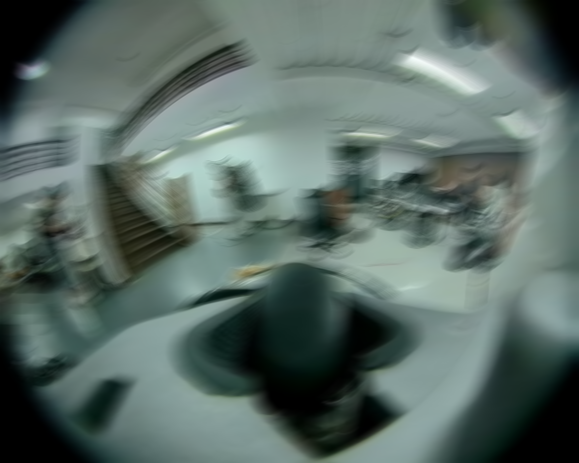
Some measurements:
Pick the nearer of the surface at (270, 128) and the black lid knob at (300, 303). the black lid knob at (300, 303)
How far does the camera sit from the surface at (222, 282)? 129 centimeters
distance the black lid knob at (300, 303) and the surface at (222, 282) 151 centimeters
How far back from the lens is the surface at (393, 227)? 309 centimeters
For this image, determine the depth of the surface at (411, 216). 398 centimeters
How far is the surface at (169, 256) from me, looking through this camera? 179 centimeters
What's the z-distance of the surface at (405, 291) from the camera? 125 centimeters
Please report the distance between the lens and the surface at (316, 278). 10 centimeters
